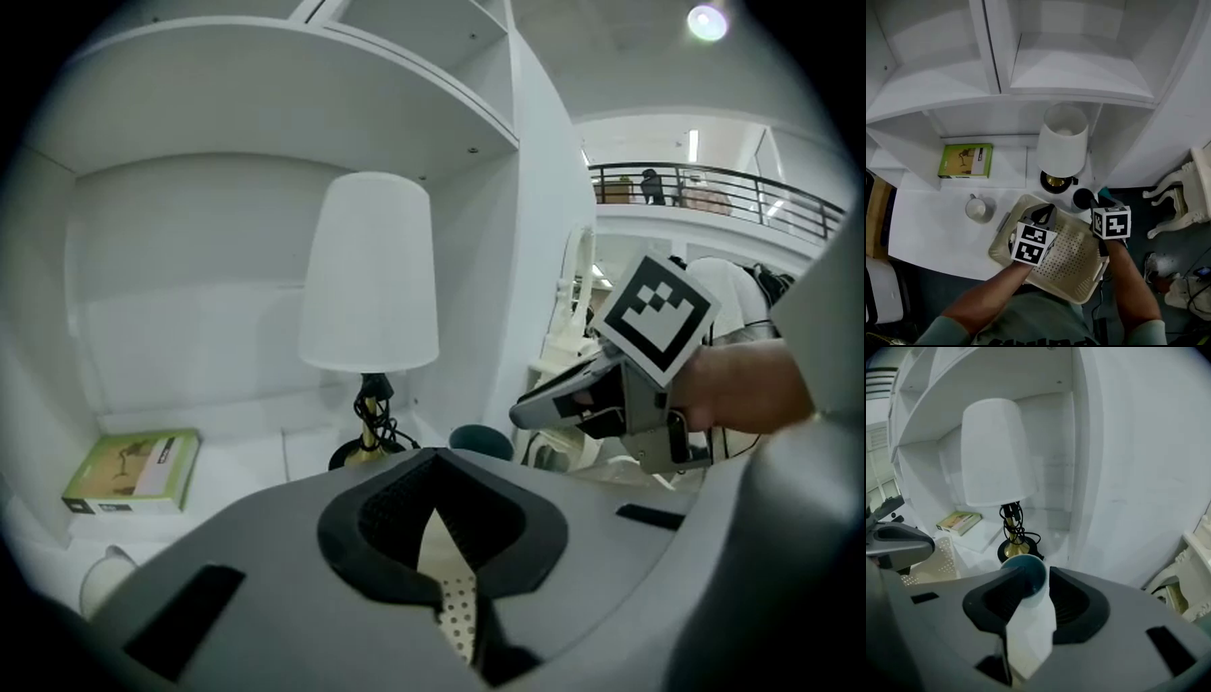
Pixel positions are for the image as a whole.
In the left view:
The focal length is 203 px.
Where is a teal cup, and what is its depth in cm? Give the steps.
Pixel: (480, 440)
Opposite edges: (451, 432), (512, 447)
Apparent size = √((512 - 451)² + (447 - 432)²) = 63 px
Actual size ≈ 7.5 cm
Depth = focal length · actual size / apparent size = 203 · 7.5 / 63 = 24.2 cm
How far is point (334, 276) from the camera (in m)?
0.155
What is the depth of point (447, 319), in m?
0.361
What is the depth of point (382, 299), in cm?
16.3
